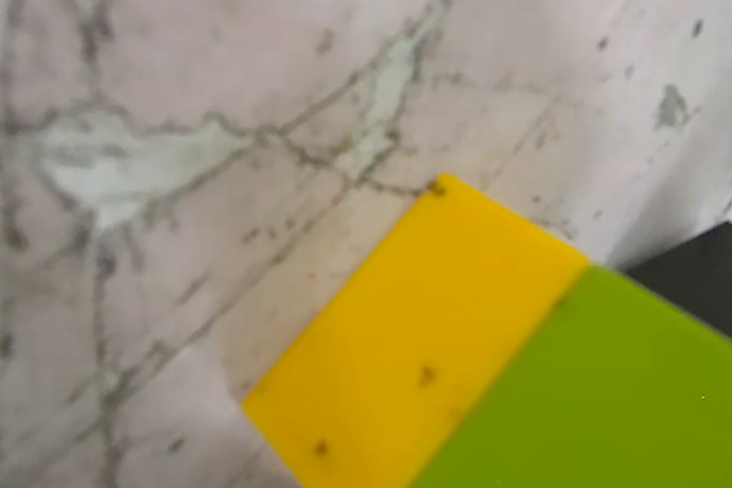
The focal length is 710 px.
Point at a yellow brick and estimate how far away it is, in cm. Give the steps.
Position in the image: (397, 358)
Endpoints: (298, 479), (512, 213)
Span in pixels = √((512 − 298)² + (479 − 213)²) = 341 px
True span ≈ 3.1 cm
Distance from the camera = focal length × true span / span in pixels = 710 × 3.1 / 341 = 6.5 cm
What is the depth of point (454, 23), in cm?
6.9
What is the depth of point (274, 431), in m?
0.069
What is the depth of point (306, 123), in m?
0.063
